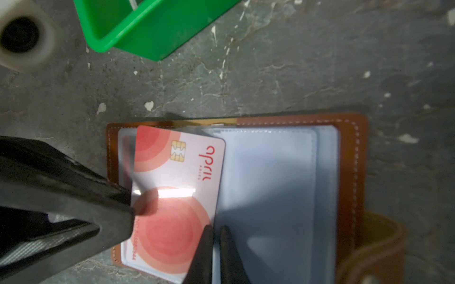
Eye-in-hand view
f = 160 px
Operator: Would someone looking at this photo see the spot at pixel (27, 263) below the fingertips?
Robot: yes
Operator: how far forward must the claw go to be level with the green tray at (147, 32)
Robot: 3.5 centimeters
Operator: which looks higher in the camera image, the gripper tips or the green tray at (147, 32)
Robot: the green tray at (147, 32)
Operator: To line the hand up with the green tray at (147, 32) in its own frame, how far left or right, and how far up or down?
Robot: 3.4 centimeters left, 9.8 centimeters up
